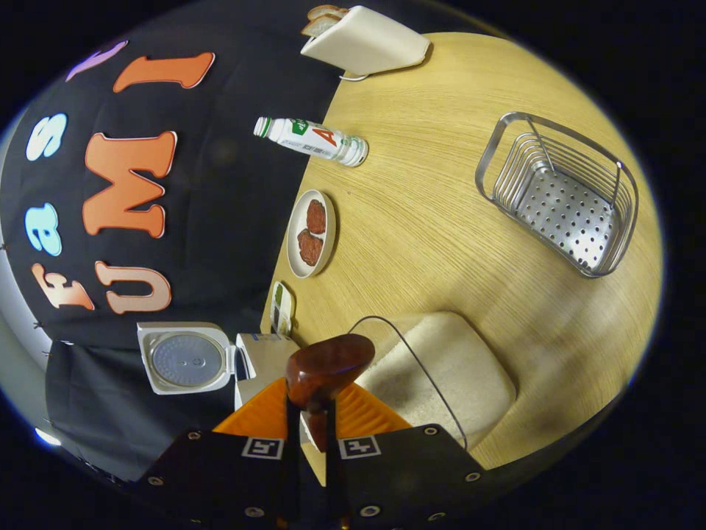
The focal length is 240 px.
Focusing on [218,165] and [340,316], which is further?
[218,165]

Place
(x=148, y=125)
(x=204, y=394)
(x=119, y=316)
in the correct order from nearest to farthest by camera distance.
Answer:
(x=148, y=125), (x=119, y=316), (x=204, y=394)

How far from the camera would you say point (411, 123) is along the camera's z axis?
0.929 feet

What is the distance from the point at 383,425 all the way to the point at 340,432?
2.0 centimetres

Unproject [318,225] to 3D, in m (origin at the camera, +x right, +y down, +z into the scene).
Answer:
(-0.071, -0.095, 0.491)

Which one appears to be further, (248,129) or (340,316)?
(248,129)

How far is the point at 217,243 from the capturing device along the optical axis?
674 millimetres

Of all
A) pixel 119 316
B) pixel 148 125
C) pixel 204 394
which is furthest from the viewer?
pixel 204 394

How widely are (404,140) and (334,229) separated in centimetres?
22.5

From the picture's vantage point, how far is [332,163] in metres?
0.486

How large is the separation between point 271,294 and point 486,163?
77.7 centimetres

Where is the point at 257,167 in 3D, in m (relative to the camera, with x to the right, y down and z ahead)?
(-0.260, -0.323, 0.585)

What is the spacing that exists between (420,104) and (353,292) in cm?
36.6

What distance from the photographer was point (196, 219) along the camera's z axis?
58.5cm

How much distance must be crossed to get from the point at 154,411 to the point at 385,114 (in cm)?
152.5

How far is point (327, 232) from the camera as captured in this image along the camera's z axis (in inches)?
16.96

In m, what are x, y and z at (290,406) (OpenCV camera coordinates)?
(-0.027, 0.078, 0.093)

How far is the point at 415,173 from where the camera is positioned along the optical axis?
0.291 meters

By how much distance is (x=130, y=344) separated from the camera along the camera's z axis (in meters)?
0.655

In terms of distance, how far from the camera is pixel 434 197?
26.8 centimetres

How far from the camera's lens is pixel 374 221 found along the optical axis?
36.4 cm

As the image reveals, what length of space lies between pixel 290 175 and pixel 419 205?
20.04 inches

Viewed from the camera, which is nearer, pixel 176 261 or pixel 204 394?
pixel 176 261
